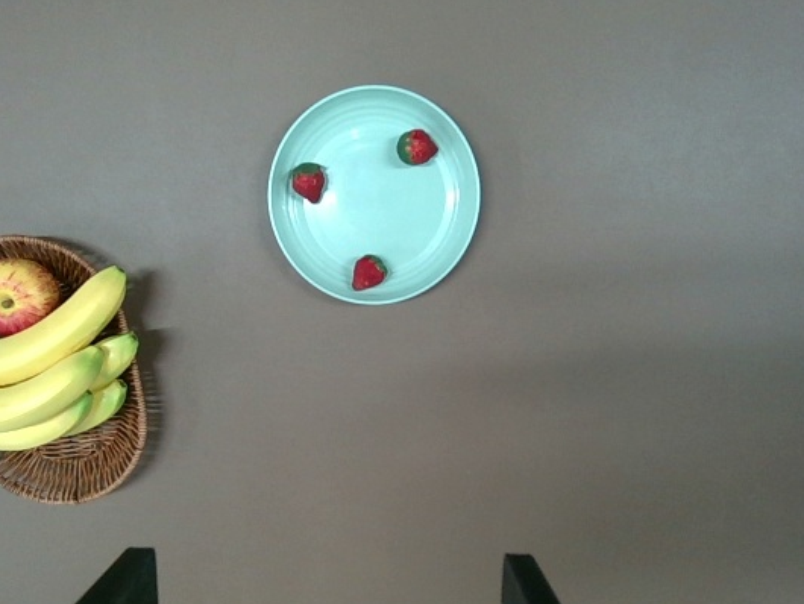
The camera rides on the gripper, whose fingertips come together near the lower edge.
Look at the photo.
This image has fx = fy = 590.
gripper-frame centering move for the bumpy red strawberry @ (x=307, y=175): 4.5 centimeters left and 20.2 centimeters up.
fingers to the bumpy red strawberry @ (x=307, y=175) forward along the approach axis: 39.1 centimeters.
